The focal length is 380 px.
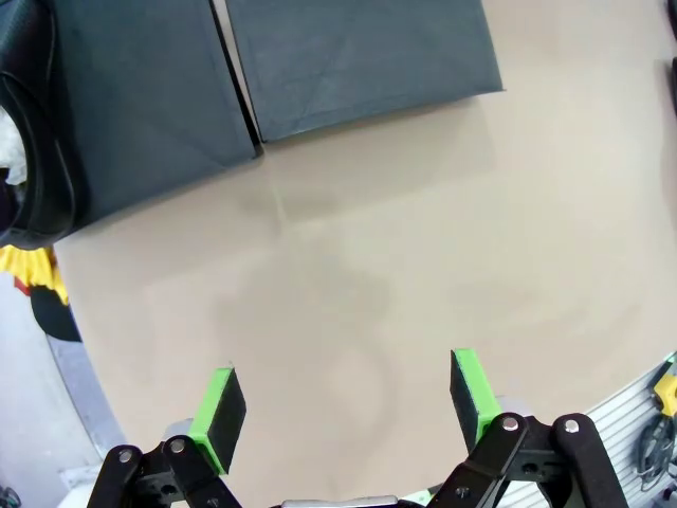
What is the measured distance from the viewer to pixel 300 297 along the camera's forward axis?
1.167 feet

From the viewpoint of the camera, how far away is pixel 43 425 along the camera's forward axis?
118.3cm

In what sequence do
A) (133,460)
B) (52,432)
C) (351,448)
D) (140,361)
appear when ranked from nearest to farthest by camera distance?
(133,460)
(140,361)
(351,448)
(52,432)

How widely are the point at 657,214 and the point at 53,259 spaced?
3.995ft

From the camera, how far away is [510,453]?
0.263 ft

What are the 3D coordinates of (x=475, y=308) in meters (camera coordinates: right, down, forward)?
(0.136, 0.048, 0.370)

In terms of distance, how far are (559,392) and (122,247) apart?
0.507 metres

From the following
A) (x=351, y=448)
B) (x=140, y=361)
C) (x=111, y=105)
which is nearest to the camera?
(x=111, y=105)

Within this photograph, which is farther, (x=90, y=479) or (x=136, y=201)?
(x=90, y=479)

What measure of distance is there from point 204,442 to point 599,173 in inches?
18.36

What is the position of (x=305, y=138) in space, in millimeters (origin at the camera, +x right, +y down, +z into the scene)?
(-34, -114, 346)

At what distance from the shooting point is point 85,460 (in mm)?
1205

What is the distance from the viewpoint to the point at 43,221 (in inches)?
8.17

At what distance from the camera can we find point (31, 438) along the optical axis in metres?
1.182

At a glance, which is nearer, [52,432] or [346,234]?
[346,234]

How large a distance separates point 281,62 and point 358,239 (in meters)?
0.171

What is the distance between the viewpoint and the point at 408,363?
1.209ft

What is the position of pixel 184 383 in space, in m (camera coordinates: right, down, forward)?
(-0.158, 0.124, 0.352)

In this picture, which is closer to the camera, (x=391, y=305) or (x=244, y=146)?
(x=244, y=146)

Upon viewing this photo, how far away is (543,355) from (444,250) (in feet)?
0.564

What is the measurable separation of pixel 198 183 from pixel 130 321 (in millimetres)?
154

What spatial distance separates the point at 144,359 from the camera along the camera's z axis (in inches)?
13.66

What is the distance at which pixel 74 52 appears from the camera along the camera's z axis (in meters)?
0.232
